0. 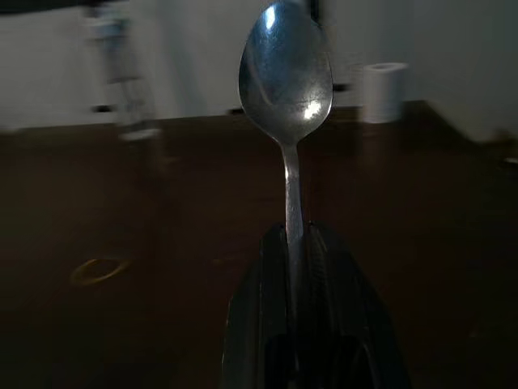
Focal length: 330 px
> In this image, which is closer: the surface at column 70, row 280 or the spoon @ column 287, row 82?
the spoon @ column 287, row 82
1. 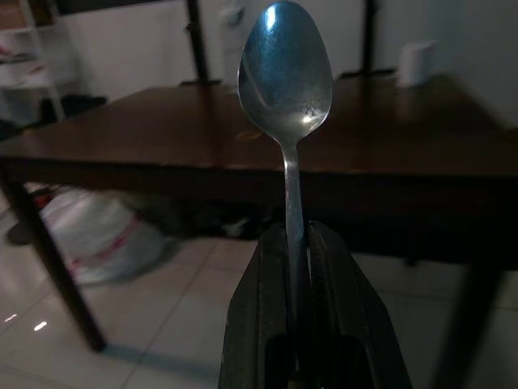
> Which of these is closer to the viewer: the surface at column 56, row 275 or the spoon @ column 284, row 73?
the spoon @ column 284, row 73
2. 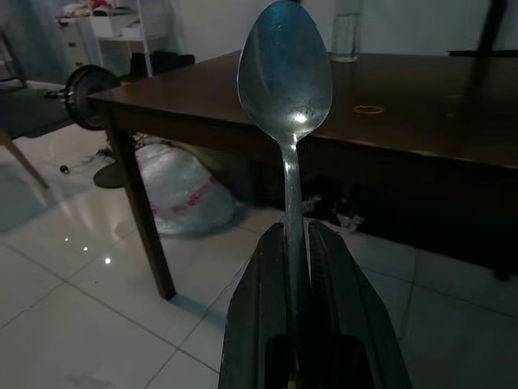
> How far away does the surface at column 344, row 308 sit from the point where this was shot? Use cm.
about 6.9 cm
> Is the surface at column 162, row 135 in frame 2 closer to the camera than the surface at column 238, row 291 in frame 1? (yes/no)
no
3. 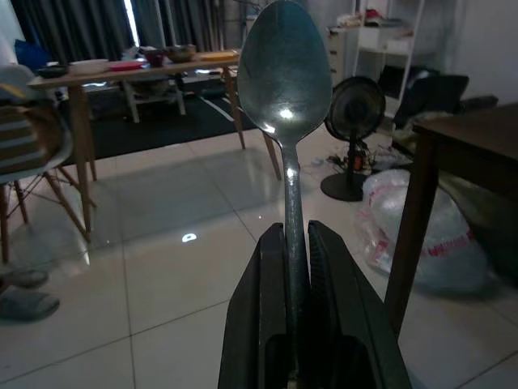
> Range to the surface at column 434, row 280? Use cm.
about 105.9 cm
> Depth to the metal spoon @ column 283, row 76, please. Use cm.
about 13.1 cm
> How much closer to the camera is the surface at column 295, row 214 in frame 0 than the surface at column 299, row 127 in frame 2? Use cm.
3.4 cm
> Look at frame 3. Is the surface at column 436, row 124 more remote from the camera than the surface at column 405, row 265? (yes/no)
no
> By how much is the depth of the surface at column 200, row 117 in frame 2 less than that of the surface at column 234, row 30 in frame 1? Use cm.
38.6 cm
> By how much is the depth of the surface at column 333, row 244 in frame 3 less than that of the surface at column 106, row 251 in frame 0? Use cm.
22.5 cm
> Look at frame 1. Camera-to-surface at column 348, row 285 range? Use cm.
about 7.4 cm
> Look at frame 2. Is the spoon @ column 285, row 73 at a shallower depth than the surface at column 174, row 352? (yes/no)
yes
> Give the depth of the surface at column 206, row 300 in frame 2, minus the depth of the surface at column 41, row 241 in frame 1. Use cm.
20.5 cm
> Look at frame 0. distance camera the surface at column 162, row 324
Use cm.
about 23.1 cm
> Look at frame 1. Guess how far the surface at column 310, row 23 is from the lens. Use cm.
about 13.4 cm
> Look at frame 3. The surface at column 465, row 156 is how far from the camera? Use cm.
about 51.5 cm
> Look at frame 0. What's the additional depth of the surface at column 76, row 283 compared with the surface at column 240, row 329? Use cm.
about 21.2 cm
